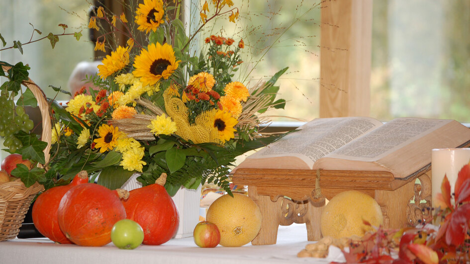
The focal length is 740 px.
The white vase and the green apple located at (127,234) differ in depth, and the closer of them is the green apple.
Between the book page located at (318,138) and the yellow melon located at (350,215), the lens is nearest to the yellow melon.
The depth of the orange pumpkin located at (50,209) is five feet.
